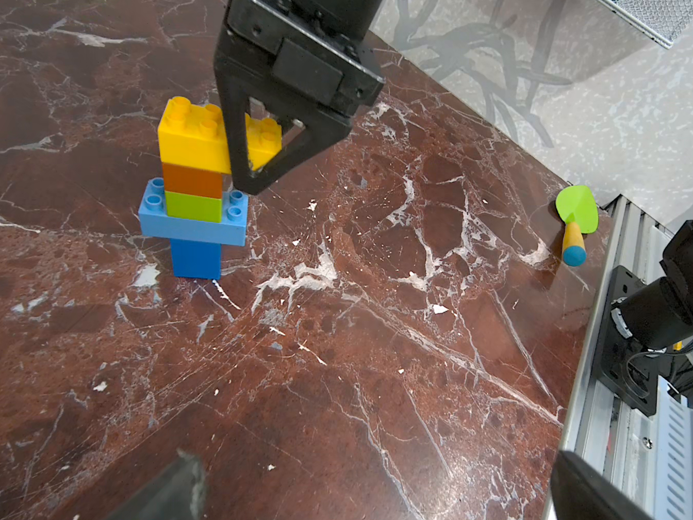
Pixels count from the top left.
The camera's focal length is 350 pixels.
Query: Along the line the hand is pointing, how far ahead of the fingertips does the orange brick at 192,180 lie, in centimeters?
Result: 14.3 cm
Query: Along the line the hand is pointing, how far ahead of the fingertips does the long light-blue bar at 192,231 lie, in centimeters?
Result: 15.6 cm
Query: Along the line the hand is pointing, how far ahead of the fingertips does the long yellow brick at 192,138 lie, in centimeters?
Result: 13.5 cm
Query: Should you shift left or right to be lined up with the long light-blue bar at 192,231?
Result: Left
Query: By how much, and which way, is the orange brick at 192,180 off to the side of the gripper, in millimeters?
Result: Left: 109 mm
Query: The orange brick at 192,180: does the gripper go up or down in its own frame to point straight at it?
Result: Up
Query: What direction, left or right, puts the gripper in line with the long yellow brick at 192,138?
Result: Left
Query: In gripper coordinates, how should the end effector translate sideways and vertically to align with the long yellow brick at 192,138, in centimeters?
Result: Left: 10.0 cm, then up: 6.4 cm
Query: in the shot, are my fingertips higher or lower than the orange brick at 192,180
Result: Lower
